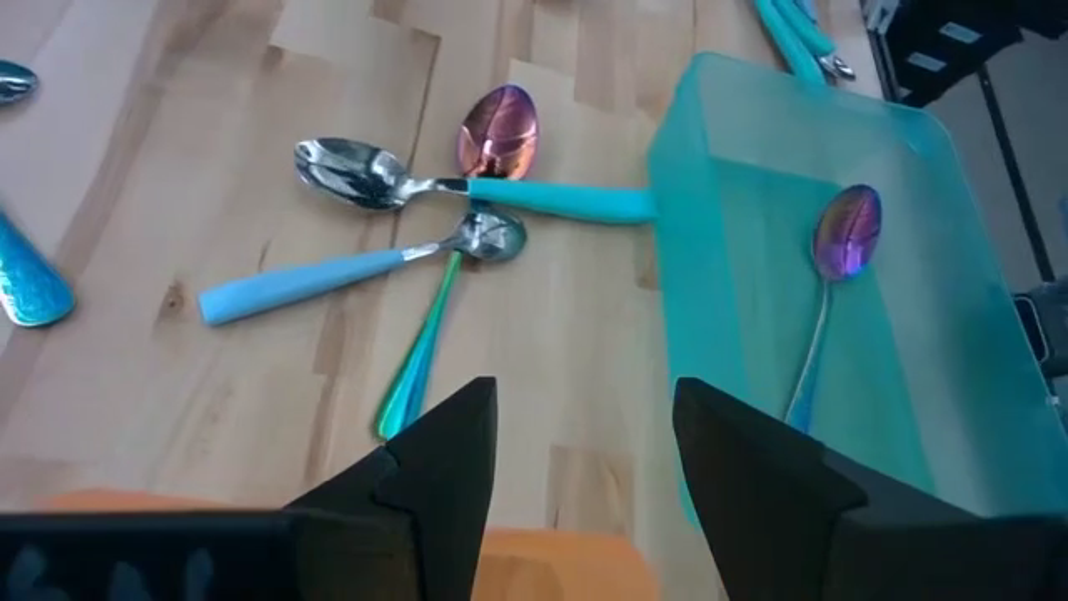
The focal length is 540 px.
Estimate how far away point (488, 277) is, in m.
0.276
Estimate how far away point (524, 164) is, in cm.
29.1
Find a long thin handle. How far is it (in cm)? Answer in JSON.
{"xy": [403, 403], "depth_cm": 23.7}
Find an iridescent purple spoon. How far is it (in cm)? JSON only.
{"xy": [851, 222], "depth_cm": 33.1}
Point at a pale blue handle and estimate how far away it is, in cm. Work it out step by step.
Pixel: (251, 294)
Opposite edges: (200, 311), (398, 250)
Apparent size = √((398 - 200)² + (311 - 250)²) = 207 px
Actual size ≈ 8.6 cm
Distance from the camera = focal length × actual size / apparent size = 540 × 8.6 / 207 = 22.4 cm
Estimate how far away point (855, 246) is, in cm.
33.1
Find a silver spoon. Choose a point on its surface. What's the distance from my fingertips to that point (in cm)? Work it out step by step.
Where the fingertips would meet: at (589, 399), depth ≈ 11.0 cm
Silver spoon: at (488, 236), depth ≈ 27.9 cm
Forward = object depth - fingertip depth = 27.9 - 11.0 = 16.9 cm
Right of the fingertips ≈ -3.6 cm
Down from the fingertips ≈ -5.5 cm
Total distance = √(forward² + right² + down²) = √(16.9² + (-3.6)² + (-5.5)²) = 18.1 cm
